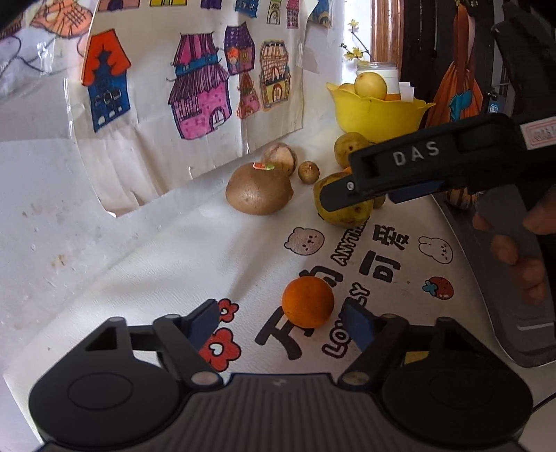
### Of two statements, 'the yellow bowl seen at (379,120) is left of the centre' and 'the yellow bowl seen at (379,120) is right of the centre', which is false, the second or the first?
The first.

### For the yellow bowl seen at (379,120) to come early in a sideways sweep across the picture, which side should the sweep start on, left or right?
Right.

